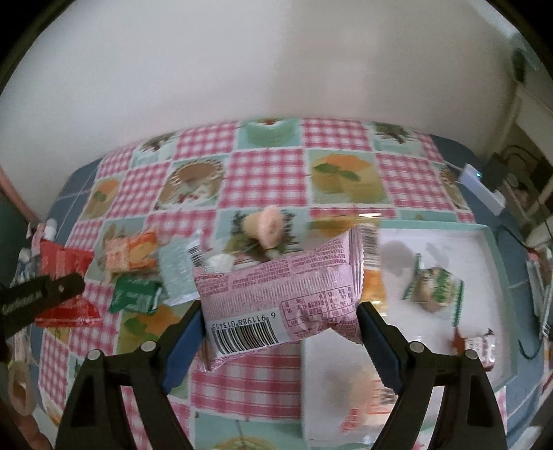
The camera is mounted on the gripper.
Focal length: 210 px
1. What distance is the point at x=293, y=155 from the camera at?
326 mm.
2. distance camera the point at x=306, y=134
342 mm.
3. Let me know the depth of the point at x=180, y=200.
298 mm.
4. Which sits closer to the camera, the point at x=337, y=169 or the point at x=334, y=379, in this frame?
The point at x=334, y=379.
5. From where this photo was taken, how far away is the point at x=279, y=271?
100 mm.
